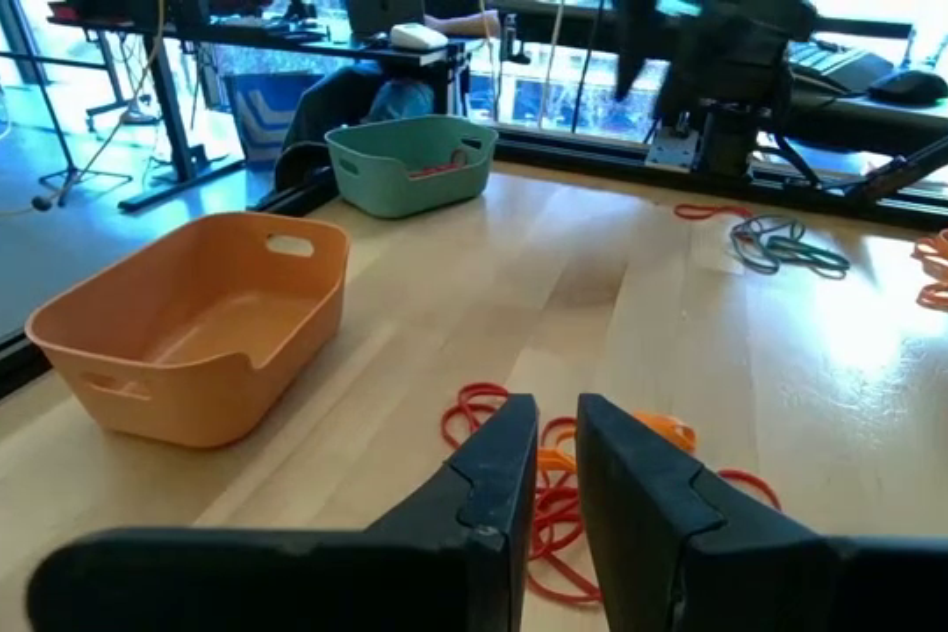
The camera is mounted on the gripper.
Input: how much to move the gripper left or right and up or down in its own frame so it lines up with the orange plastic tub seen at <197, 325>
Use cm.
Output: You'd move 19.5 cm left and 6.5 cm down.
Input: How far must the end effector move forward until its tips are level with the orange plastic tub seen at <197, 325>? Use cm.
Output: I'd say 22.7 cm.
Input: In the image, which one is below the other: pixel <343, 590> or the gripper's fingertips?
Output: In the image, pixel <343, 590> is below the gripper's fingertips.
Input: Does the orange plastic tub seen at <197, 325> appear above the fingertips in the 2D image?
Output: Yes.
